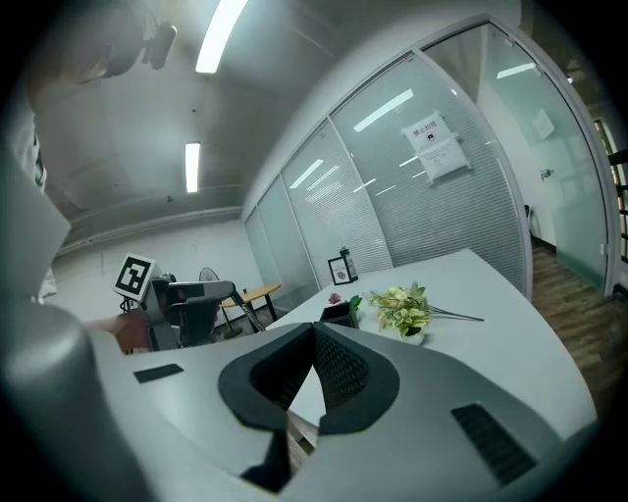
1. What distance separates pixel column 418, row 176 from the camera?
92 cm
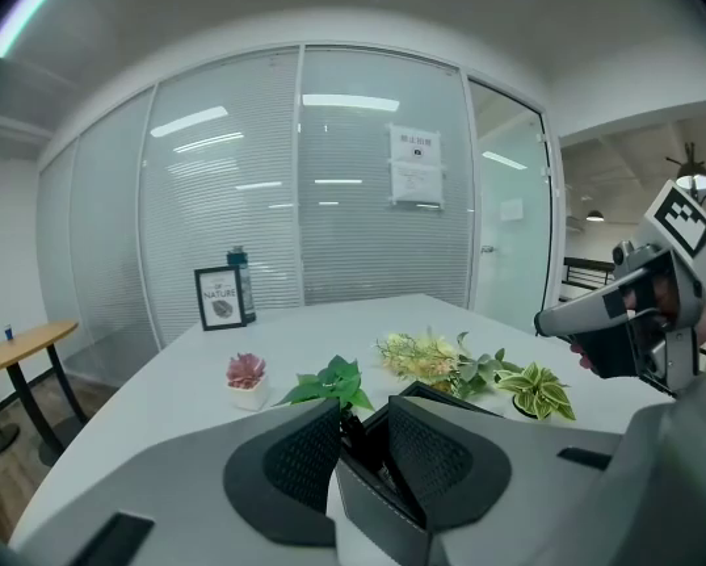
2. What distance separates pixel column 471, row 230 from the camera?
113 cm
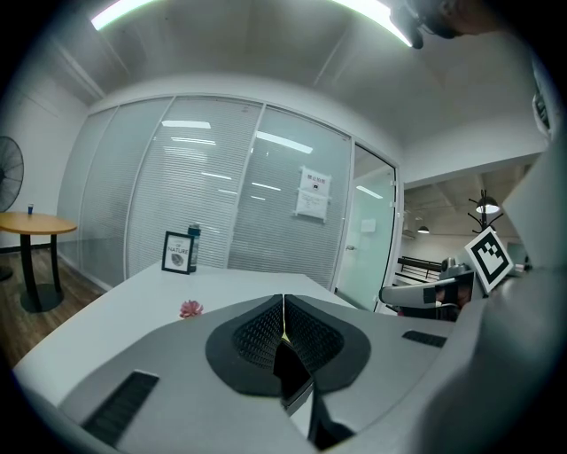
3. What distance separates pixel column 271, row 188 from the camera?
118 cm
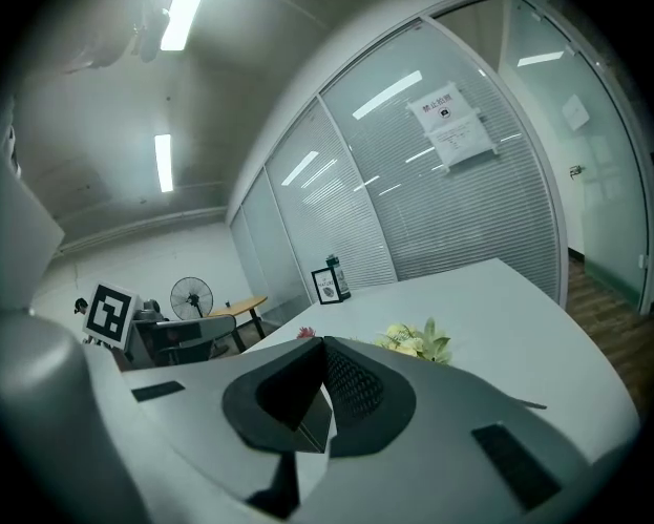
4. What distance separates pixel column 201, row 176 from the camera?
276 cm
